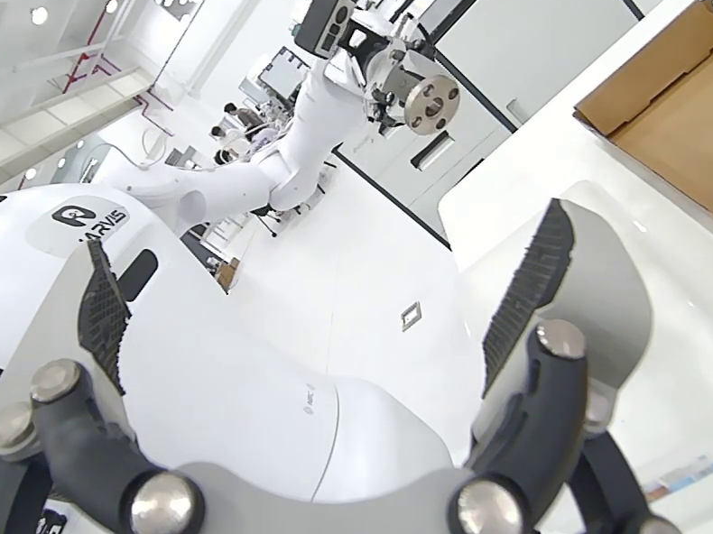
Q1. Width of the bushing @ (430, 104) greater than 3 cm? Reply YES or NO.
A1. YES

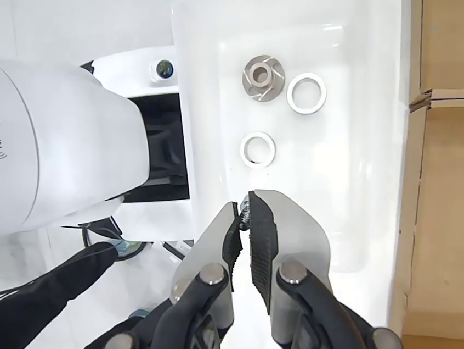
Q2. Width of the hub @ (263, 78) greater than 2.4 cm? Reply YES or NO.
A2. YES

